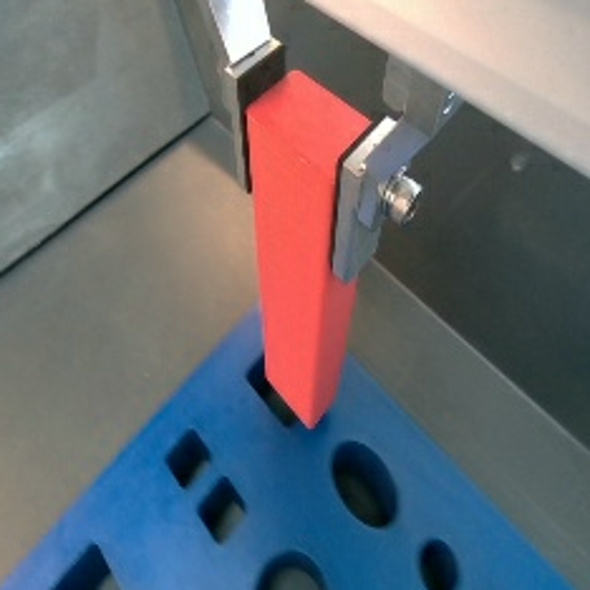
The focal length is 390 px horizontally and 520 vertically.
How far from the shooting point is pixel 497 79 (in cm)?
7.1

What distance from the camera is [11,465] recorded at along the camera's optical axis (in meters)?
0.288

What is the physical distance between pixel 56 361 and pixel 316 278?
0.282 metres

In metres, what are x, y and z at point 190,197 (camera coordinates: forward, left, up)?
(0.410, 0.110, 0.077)

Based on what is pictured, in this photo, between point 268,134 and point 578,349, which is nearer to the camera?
point 268,134

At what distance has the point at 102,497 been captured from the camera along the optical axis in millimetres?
232

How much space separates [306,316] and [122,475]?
0.505ft

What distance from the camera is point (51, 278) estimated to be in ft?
1.195

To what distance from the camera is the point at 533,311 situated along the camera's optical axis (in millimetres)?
289

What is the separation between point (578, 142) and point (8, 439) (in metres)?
0.370

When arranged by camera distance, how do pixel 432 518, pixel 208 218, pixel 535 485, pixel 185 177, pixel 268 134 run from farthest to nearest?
pixel 185 177, pixel 208 218, pixel 535 485, pixel 432 518, pixel 268 134

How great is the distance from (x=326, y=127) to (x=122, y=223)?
0.329 m

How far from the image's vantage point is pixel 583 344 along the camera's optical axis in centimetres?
27.2

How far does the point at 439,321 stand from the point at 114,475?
0.269 m

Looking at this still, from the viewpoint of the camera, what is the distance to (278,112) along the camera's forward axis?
0.418 feet

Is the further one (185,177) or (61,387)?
(185,177)

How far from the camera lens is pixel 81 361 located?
326mm

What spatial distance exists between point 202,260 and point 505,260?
256 millimetres

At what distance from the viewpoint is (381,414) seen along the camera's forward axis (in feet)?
0.840

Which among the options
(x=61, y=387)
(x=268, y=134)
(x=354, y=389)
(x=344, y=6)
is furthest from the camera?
(x=61, y=387)

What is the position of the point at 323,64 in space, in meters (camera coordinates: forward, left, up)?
(0.351, -0.026, 0.155)

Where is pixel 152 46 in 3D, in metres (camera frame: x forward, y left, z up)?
(0.432, 0.160, 0.209)

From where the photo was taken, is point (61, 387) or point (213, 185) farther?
point (213, 185)
